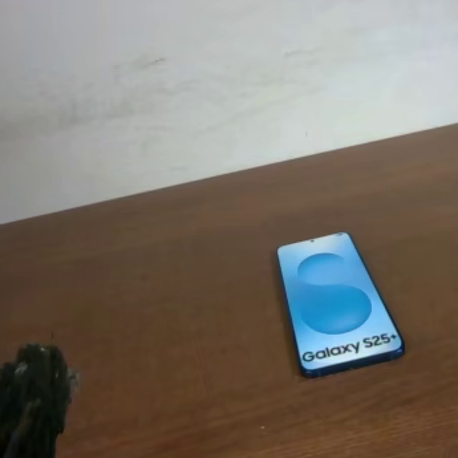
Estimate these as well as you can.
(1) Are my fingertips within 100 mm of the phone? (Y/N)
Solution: N.
